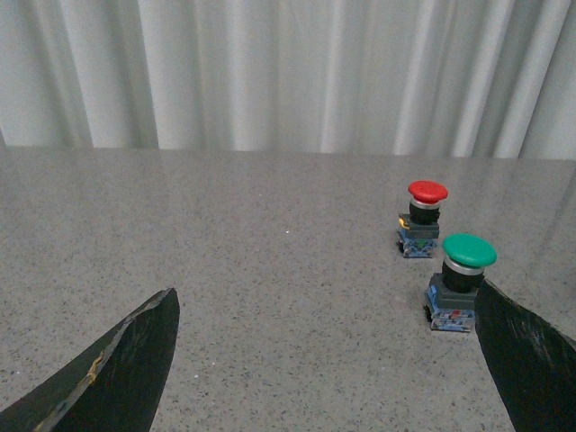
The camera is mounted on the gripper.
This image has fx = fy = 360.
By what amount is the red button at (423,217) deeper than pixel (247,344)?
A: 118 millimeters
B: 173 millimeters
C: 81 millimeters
C: 81 millimeters
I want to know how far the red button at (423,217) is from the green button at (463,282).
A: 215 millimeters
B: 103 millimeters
B: 103 millimeters
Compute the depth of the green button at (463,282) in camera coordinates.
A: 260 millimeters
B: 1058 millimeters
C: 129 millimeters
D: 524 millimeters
A: 260 millimeters
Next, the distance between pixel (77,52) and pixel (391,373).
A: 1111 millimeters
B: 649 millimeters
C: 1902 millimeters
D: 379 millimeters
B: 649 millimeters
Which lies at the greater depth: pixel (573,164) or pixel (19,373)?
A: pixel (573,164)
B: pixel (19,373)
A: pixel (573,164)
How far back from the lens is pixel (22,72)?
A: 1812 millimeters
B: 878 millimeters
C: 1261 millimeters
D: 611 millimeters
D: 611 millimeters
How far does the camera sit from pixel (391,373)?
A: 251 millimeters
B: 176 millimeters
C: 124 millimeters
A: 251 millimeters
